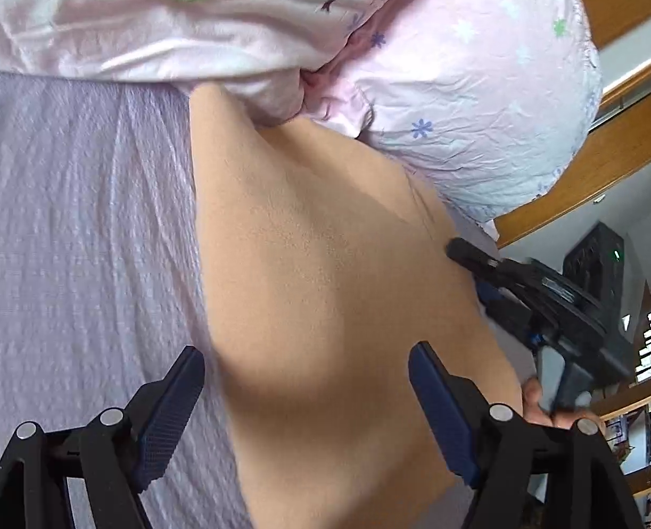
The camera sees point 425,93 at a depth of 252 mm.
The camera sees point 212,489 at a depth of 106 mm.
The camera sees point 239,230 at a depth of 145 mm.
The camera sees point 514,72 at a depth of 234 mm.
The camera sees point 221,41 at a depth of 148 mm.
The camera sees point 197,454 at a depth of 110 mm.
